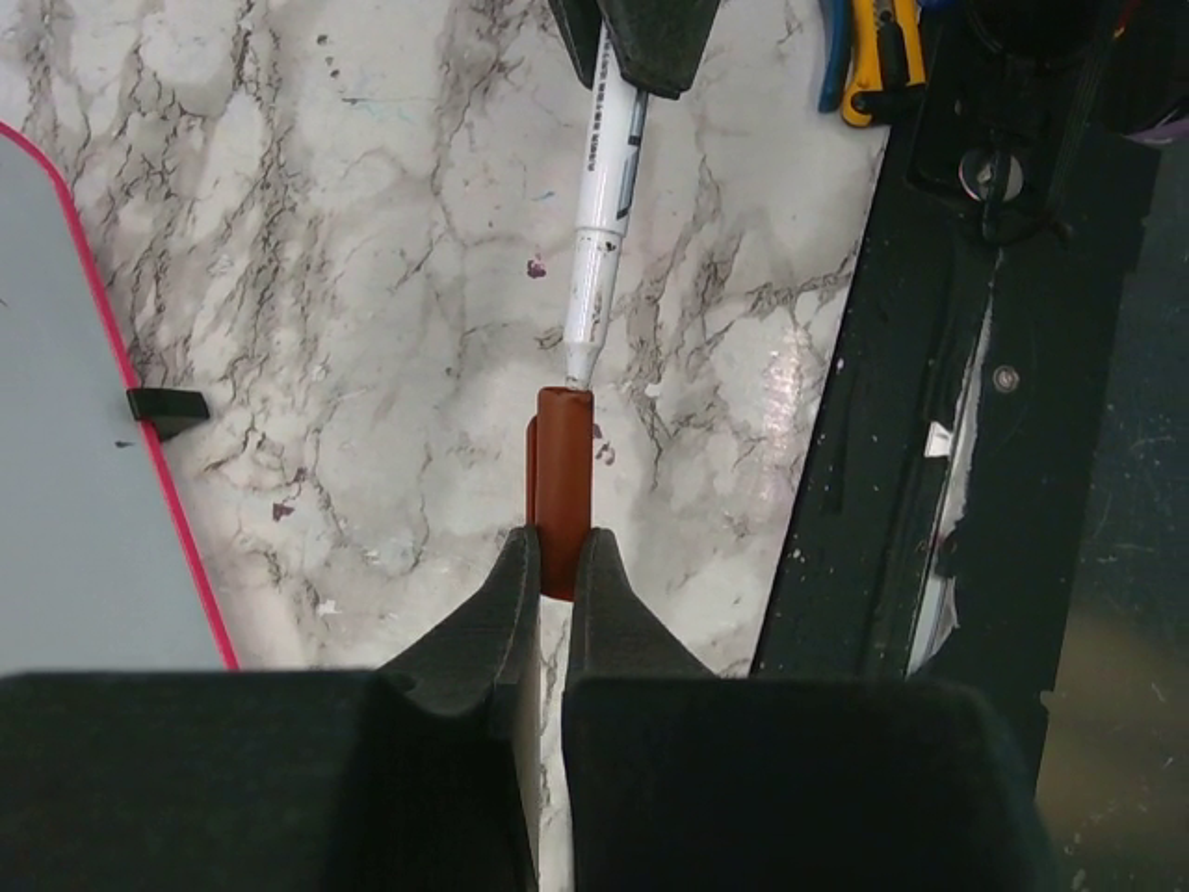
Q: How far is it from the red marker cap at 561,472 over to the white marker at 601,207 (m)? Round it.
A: 0.05 m.
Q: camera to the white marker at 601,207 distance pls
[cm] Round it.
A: 13 cm.
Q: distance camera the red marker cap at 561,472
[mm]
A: 140 mm.
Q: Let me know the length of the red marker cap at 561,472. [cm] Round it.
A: 4 cm.
